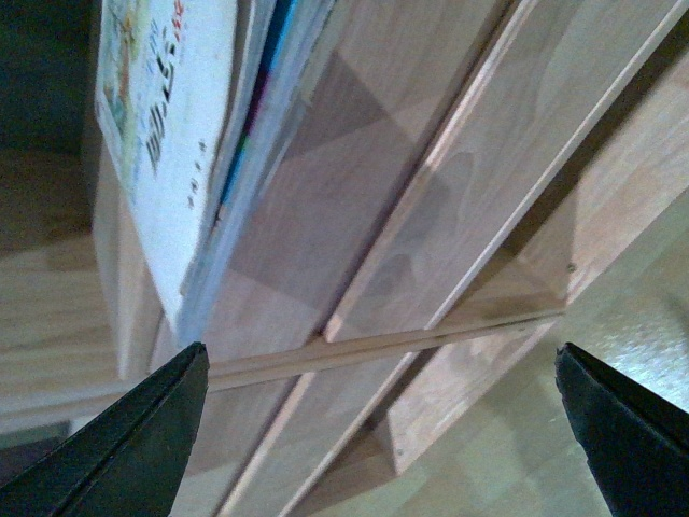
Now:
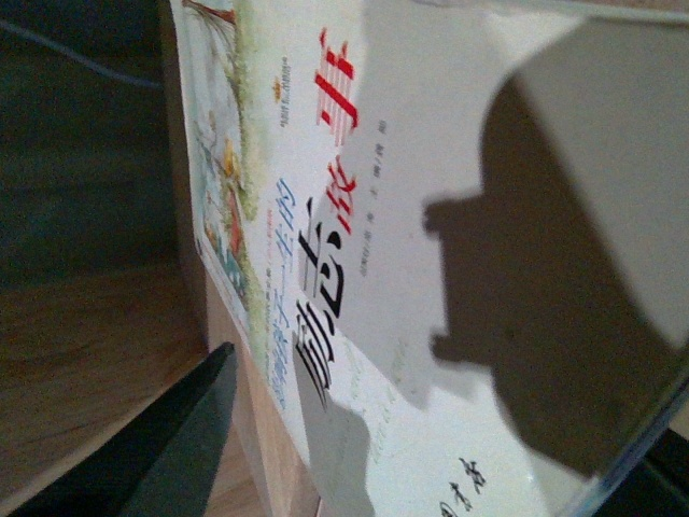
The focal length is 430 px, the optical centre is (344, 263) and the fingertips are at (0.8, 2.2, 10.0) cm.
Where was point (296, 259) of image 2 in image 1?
[154, 74]
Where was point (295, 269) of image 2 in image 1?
[153, 83]
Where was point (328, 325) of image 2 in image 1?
[163, 112]
